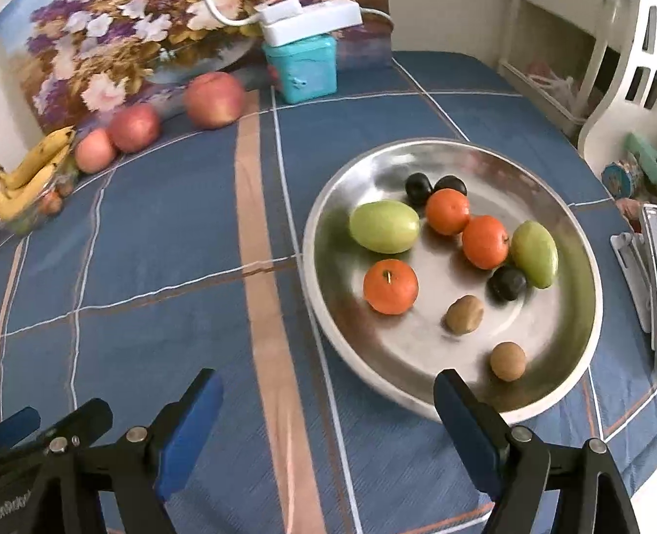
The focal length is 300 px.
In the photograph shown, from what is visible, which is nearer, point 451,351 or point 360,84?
point 451,351

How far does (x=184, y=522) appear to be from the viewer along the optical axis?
0.450 feet

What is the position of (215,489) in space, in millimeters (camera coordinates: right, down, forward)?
(-77, 148, 152)

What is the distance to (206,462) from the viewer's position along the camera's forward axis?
0.532 feet

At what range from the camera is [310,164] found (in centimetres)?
28.0

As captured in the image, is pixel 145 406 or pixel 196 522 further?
pixel 145 406

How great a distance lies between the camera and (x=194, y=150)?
0.32 m

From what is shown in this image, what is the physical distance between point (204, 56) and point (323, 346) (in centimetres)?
42.0

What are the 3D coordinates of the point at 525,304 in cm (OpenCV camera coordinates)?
(15.4, 2.6, 19.9)

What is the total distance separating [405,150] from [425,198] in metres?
0.05

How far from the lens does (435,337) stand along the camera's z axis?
19.5cm

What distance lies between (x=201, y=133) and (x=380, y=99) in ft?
0.76

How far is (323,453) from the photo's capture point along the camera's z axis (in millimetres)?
164

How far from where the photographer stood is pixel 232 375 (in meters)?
0.19

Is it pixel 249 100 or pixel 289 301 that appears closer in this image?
pixel 289 301

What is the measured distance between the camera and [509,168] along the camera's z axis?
0.761ft

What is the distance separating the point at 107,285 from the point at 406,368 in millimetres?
282
